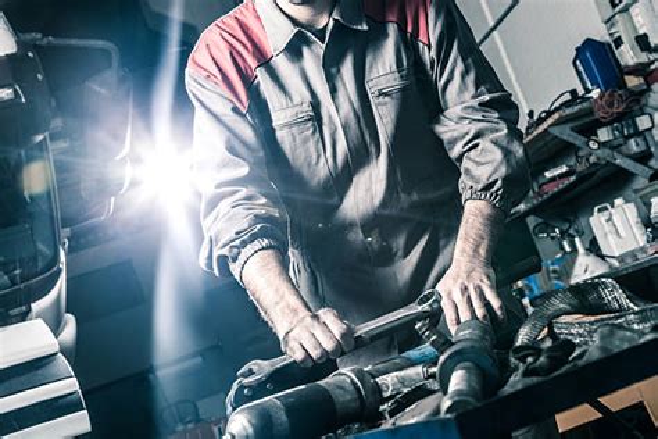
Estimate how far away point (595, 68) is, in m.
2.488
